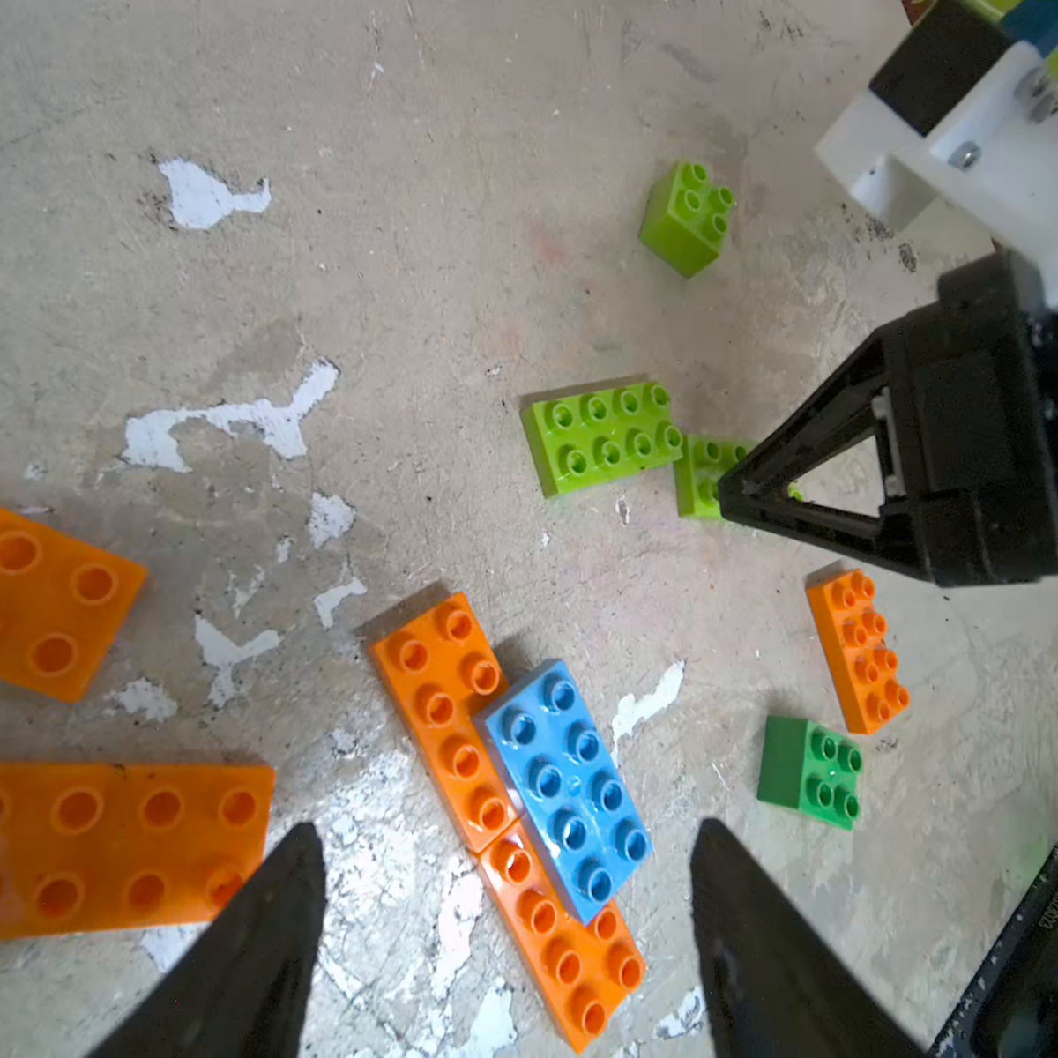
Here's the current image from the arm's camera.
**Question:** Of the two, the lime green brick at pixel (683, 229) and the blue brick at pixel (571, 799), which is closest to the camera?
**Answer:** The blue brick is the nearer one.

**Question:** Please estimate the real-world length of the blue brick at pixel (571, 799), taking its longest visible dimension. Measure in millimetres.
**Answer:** I'd put the blue brick at pixel (571, 799) at 64 millimetres.

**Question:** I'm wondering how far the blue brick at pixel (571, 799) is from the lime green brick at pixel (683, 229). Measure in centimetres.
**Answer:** It comes to 21.6 centimetres.

